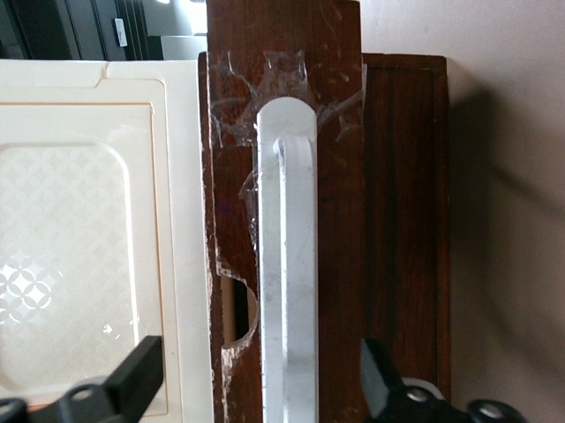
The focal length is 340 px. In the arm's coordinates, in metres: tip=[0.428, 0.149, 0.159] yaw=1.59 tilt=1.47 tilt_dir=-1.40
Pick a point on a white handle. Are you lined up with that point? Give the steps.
White handle: pixel (288, 291)
Going straight down, the gripper lands: right of the image
Offset right in the image ≈ 0.011 m, ignoring height (the point only appears left of the landing spot because of the viewpoint)
Offset up in the image ≈ 0.025 m
Image right, in the arm's axes = (cos(yaw), sin(yaw)) = (cos(1.59), sin(1.59)) = (-0.019, 1.000)
Image up, in the arm's axes = (-sin(yaw), cos(yaw)) = (-1.000, -0.019)
Move = offset right × image right + offset up × image up = 0.011 × (-0.019, 1.000) + 0.025 × (-1.000, -0.019) = (-0.025, 0.011) m
New position = tip + move = (0.428, 0.149) + (-0.025, 0.011) = (0.403, 0.160) m
Length of the move = √((-0.025)² + 0.011²) = 0.027 m
Lined up (within 0.02 m)? 0.027 ≥ 0.02, so no
